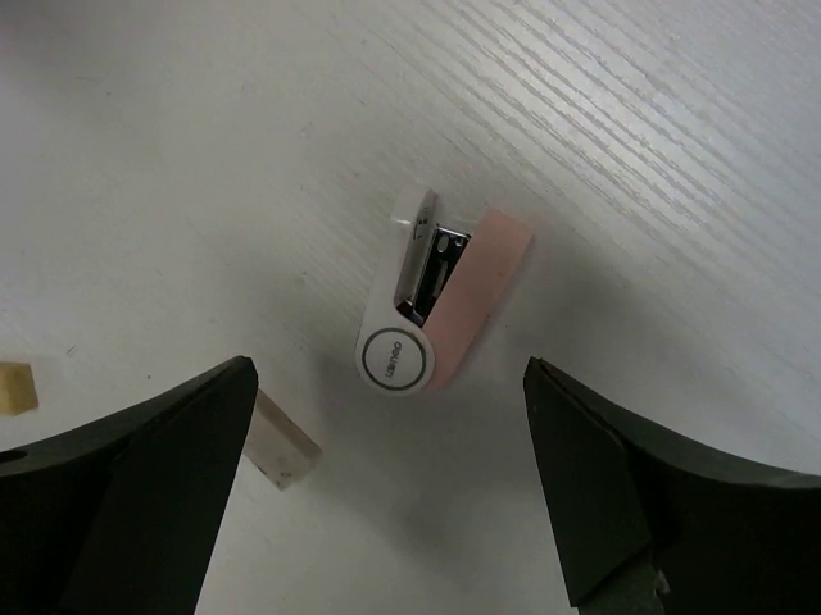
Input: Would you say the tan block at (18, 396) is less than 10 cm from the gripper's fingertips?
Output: Nope
